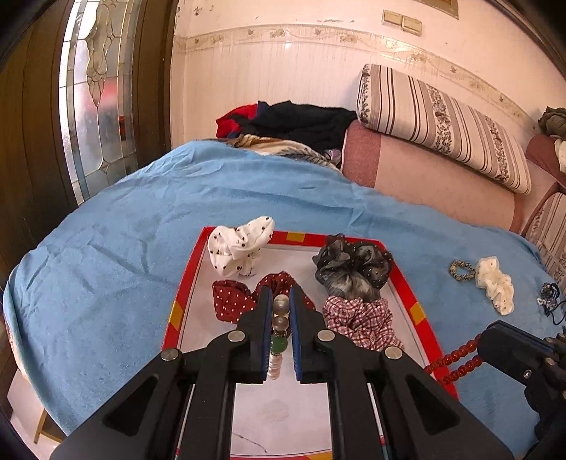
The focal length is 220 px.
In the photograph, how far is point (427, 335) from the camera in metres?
0.187

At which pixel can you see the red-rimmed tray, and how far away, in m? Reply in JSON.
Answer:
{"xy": [403, 283], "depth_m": 0.249}

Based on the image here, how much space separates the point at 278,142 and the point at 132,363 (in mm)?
650

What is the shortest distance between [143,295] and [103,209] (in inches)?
10.71

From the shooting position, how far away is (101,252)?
24.5cm

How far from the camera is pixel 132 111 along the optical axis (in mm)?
661

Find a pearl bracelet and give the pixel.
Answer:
[279, 318]

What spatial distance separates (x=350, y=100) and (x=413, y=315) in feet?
2.743

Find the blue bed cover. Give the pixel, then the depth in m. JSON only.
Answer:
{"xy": [142, 219], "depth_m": 0.326}

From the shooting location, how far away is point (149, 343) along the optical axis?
0.168m

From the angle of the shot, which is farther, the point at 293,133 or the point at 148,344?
the point at 293,133

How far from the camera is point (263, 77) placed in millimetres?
761

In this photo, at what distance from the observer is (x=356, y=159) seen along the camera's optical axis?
1.989 ft

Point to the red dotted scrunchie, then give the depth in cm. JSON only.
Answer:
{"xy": [230, 299], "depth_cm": 18.3}

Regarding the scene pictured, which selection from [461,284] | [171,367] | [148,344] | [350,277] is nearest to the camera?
[171,367]

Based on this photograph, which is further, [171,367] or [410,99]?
[410,99]

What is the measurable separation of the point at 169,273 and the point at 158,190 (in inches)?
10.37

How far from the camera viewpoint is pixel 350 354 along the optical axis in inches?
2.61

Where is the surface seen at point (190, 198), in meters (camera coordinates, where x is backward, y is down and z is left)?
(-0.405, -0.078, 0.183)

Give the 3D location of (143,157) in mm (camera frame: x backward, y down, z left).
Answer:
(-831, -380, 656)

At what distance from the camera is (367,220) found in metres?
0.406
